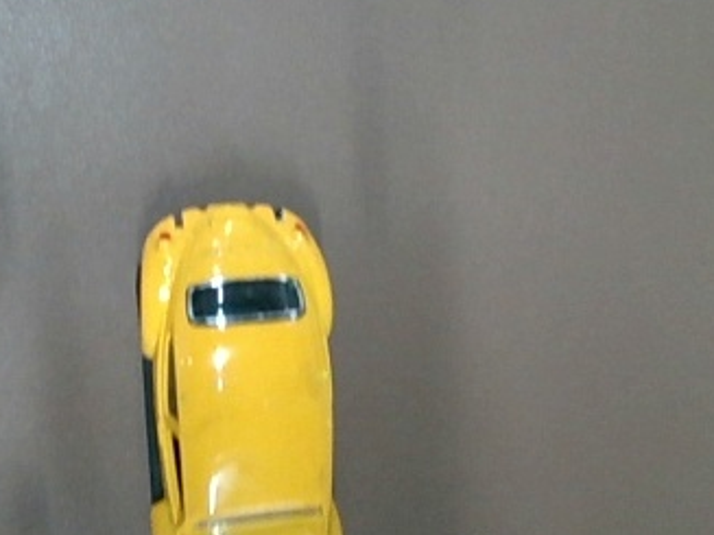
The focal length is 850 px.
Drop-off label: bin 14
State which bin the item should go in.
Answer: It should go in bin 14.
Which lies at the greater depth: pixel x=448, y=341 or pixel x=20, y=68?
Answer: Pixel x=448, y=341
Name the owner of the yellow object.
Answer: Can't tell from the photo.
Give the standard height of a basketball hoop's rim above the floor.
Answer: A standard basketball rim is 10 feet (about 3.05 metres) above the floor.
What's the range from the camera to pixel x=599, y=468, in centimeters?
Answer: About 25.7 cm
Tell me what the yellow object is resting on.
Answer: On a plain grey surface.
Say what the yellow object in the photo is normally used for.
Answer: It is a toy car, normally used for play or display.
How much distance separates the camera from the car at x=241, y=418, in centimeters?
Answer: About 19.3 cm
